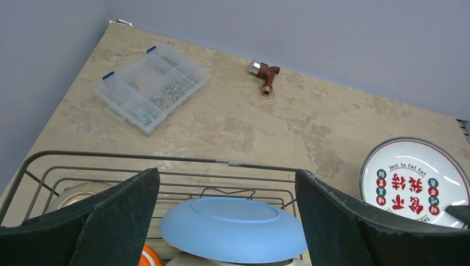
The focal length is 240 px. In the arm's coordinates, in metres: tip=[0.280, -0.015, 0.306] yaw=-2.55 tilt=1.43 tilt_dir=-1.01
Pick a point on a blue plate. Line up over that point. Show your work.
Blue plate: at (233, 230)
Where the gripper would land: (197, 224)
Gap right in the picture ≈ 0.037 m
Gap up in the picture ≈ -0.006 m
Picture right, in the arm's axes = (cos(yaw), sin(yaw)) = (cos(-2.55), sin(-2.55)) = (-0.830, -0.558)
Picture up, in the arm's axes = (-sin(yaw), cos(yaw)) = (0.558, -0.830)
Move = gap right × picture right + gap up × picture up = 0.037 × (-0.830, -0.558) + (-0.006) × (0.558, -0.830) = (-0.034, -0.016) m
Goal = tip + move = (0.280, -0.015) + (-0.034, -0.016) = (0.246, -0.031) m
Length of the move = √((-0.034)² + (-0.016)²) = 0.038 m
Lined up before moving (within 0.02 m)? 0.038 ≥ 0.02, so no
